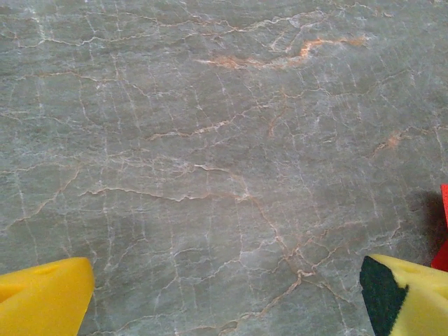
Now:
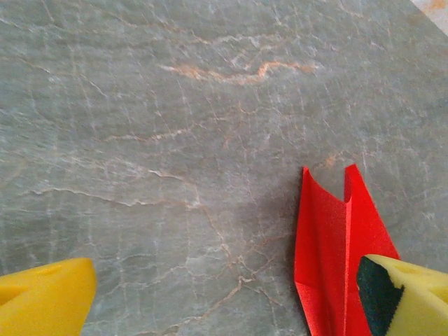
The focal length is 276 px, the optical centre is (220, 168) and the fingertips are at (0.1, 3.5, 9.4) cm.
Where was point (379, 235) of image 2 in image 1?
out of view
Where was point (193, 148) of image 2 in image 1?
[237, 139]
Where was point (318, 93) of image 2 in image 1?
[372, 66]
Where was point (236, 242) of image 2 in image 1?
[291, 234]
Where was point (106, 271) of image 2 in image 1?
[160, 265]
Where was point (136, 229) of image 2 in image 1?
[186, 224]
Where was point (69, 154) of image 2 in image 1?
[119, 155]
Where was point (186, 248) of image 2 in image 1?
[238, 241]
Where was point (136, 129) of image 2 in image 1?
[178, 125]
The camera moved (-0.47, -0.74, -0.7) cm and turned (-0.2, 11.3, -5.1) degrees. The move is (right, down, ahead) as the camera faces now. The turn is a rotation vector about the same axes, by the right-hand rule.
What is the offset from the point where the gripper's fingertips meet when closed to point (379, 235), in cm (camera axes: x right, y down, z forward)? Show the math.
Same point in image 1: out of view, so can't triangulate
Estimated depth ~ 23.3 cm
Right of the camera ~ 13.6 cm
Down from the camera ~ 5.7 cm
From the fingertips = (right, down, depth) - fingertips = (13.6, 5.7, 23.3) - (0.1, 3.5, 9.4) = (13.5, 2.2, 13.9) cm
Would closing now pinch that exact spot? no
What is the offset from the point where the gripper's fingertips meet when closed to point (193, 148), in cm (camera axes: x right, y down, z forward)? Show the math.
Same point in image 1: (237, 139)
Lens distortion: small
Without the rotation = (237, 139) rotated by (0.2, -11.3, 5.1) degrees = (185, 137)
Disparity in y = 137 - 148 = -11 px
Pixels from centre = 137 - 168 = -31 px
Depth = (focal length * move down - pixels from centre * move ahead) / disparity = (276 * (-0.74) - (-31) * (-0.7)) / (-11) = (-204.24 - 21.7) / (-11) = -225.94 / (-11) = 20.5 cm
Right of the camera = (x - centre x) * depth / focal length = (193 - 220) * 20.5 / 276 = -2.0 cm
Down from the camera = (y - centre y) * depth / focal length = (148 - 168) * 20.5 / 276 = -1.5 cm
From the fingertips = (right, down, depth) - fingertips = (-2.0, -1.5, 20.5) - (0.1, 3.5, 9.4) = (-2.1, -5.0, 11.1) cm
Would closing now pinch that exact spot? no
